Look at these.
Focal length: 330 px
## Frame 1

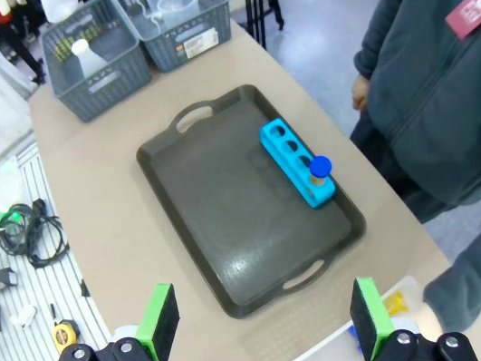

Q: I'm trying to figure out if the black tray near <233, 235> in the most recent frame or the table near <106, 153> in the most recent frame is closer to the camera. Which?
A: the black tray
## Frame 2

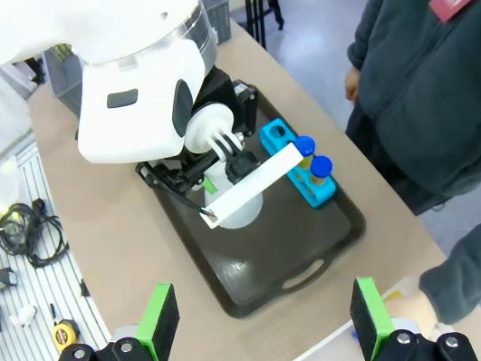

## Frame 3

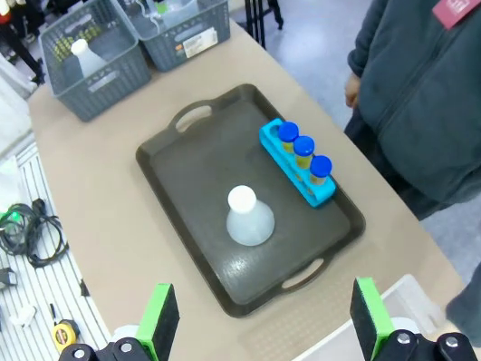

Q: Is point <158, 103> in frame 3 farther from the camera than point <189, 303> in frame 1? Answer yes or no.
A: yes
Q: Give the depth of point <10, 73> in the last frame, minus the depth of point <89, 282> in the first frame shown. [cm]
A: 115.9 cm
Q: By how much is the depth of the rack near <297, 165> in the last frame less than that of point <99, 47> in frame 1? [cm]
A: 27.6 cm
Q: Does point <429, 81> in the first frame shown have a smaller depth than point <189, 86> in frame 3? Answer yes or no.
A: yes
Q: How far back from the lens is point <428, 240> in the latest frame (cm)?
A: approx. 53.2 cm
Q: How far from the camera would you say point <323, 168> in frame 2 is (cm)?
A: approx. 48.6 cm
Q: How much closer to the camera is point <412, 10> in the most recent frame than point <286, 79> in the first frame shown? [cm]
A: 28.9 cm
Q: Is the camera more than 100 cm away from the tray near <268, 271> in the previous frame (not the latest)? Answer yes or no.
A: no
